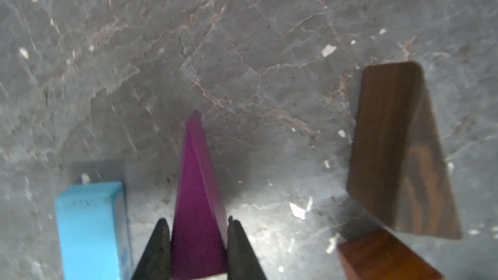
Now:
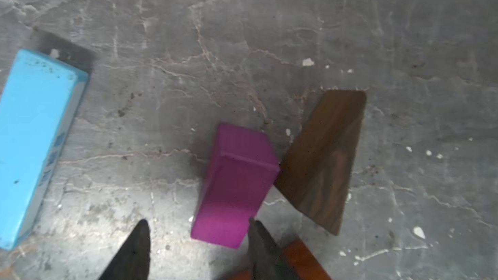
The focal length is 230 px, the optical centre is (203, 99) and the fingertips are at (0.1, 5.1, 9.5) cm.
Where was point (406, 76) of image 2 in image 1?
out of view
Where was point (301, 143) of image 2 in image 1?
[363, 141]
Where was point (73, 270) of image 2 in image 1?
out of view
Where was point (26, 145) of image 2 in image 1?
[98, 279]
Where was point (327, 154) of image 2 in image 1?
[403, 155]
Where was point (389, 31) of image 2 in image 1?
out of view
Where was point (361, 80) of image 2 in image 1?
[402, 33]
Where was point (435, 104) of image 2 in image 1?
out of view
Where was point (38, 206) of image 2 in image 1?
out of view
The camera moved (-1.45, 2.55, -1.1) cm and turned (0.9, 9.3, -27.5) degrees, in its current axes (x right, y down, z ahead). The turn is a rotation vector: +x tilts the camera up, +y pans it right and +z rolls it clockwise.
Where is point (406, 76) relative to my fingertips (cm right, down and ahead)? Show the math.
Match in image 1: out of view, so can't triangulate
Estimated depth ≈ 13.8 cm
Right of the camera = (x - centre x) · depth / focal length = (406 - 203) · 13.8 / 230 = 12.2 cm
Down from the camera = (y - centre y) · depth / focal length = (76 - 99) · 13.8 / 230 = -1.4 cm
Offset = (right, down, depth) - fingertips = (12.2, -1.4, 13.8) - (0.1, 5.1, 9.5) = (12.1, -6.5, 4.3) cm
Between the fingers? no
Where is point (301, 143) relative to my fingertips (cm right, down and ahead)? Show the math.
Match in image 1: (363, 141)
Lens distortion: small
Without the rotation = (363, 141) rotated by (-0.9, -9.3, 27.5) degrees = (281, 197)
Parallax in y = 197 - 143 = 54 px
Pixels from centre = 197 - 99 = 98 px
Depth = (focal length · move down - pixels from centre · move ahead) / parallax = (230 · 2.55 - 98 · (-1.1)) / 54 = (586.5 - (-107.8)) / 54 = 694.3 / 54 = 12.9 cm
Right of the camera ≈ 5.5 cm
Down from the camera ≈ 2.3 cm
Offset = (right, down, depth) - fingertips = (5.5, 2.3, 12.9) - (0.1, 5.1, 9.5) = (5.4, -2.8, 3.4) cm
Between the fingers? no
